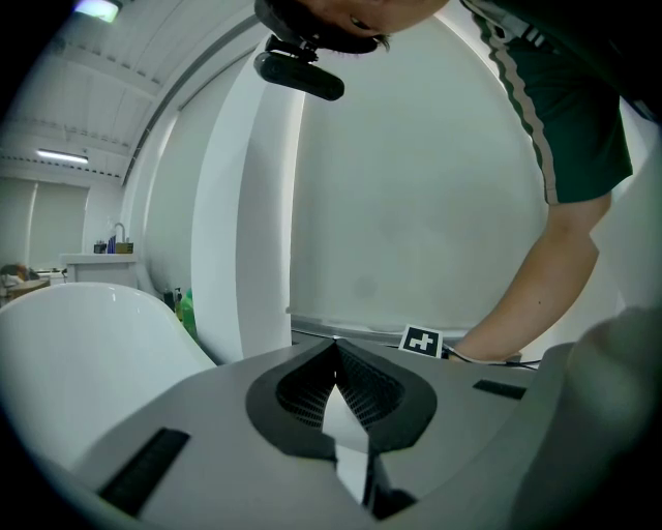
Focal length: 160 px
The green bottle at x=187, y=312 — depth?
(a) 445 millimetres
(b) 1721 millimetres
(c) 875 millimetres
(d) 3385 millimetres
a
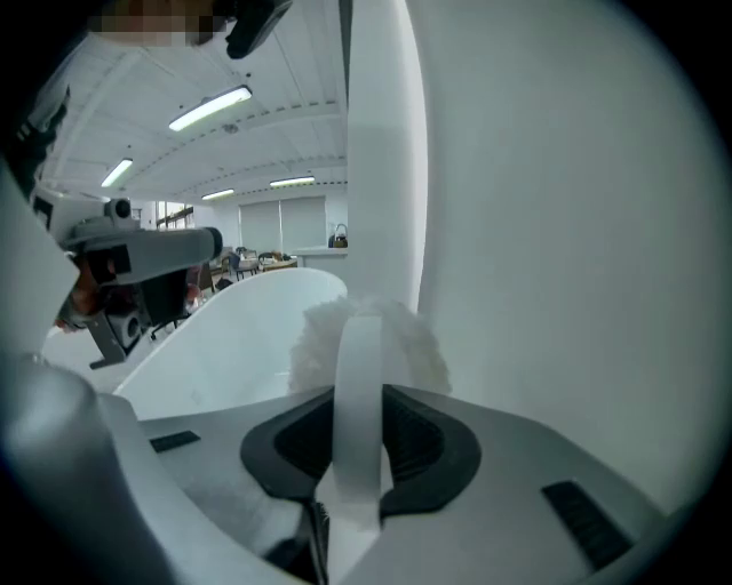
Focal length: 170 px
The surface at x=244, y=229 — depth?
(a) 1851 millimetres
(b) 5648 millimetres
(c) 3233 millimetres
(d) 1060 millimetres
b
